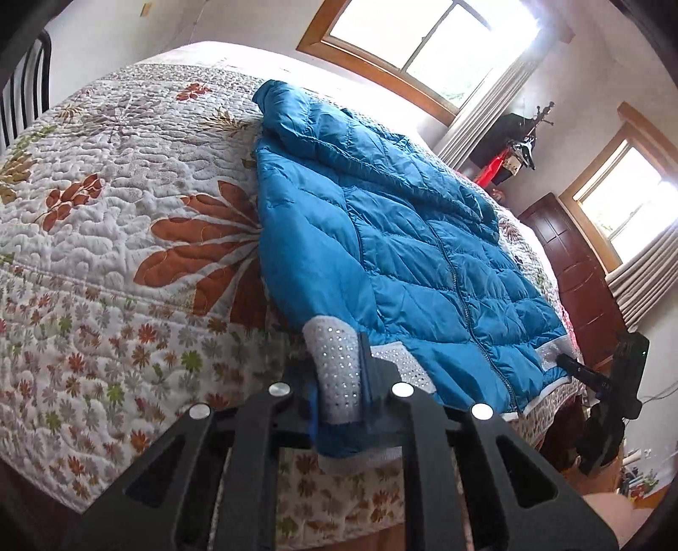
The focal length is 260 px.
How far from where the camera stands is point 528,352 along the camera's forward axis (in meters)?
0.253

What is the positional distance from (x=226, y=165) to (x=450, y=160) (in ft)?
7.732

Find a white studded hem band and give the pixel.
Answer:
[334, 364]

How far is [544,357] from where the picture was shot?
9.95 inches

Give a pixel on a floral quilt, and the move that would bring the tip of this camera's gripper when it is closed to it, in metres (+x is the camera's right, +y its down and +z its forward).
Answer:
[126,221], offset (-0.185, -0.085, 0.034)

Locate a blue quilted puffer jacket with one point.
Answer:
[406, 237]

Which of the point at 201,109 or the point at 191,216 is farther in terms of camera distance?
the point at 201,109

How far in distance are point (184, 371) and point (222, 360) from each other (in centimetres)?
2.7

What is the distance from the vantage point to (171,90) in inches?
12.41

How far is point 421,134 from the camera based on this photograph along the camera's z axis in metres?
1.999

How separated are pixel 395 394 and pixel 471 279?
0.857 ft

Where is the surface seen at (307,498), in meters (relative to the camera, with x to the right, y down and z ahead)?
(-0.021, 0.137, 0.118)

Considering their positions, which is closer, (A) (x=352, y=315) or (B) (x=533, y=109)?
(A) (x=352, y=315)

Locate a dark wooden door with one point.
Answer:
(571,271)

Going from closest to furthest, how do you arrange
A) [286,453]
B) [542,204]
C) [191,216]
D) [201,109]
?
1. [286,453]
2. [191,216]
3. [201,109]
4. [542,204]

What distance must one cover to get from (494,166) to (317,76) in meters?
1.978

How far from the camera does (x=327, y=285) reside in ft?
0.473

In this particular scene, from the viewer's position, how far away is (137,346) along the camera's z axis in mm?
126

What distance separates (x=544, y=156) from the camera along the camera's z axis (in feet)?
6.310

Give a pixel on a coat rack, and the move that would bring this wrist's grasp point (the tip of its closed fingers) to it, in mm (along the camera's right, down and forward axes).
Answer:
(526, 143), offset (1725, -1287, 1585)

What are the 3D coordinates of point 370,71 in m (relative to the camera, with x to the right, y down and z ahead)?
(0.232, -1.596, 1.528)

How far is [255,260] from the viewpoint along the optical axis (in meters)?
0.209
